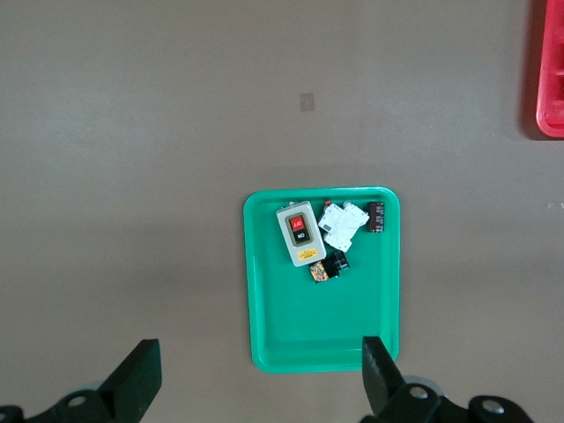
- i need the depth for the spot at pixel (140,345)
Report lengths in meters. Reply in plain English.
- Estimated at 0.143 metres.
- What's the distance from my viewpoint to the spot at pixel (523,292), in meters? Reply in plain English.
- Approximately 0.622 metres.
- So how far away from us is the spot at pixel (224,345) in this picture, in meters? Reply in plain English.
- That's 0.639 metres.
- What's the length of the vector from the spot at pixel (94,150) to the spot at pixel (140,345), in meters? Reply in plain English.
- Looks like 0.544 metres.
- Straight-line distance, the spot at pixel (16,77) to the spot at pixel (224,345), in meters? Reply in plain English.
- 0.585 metres or so.
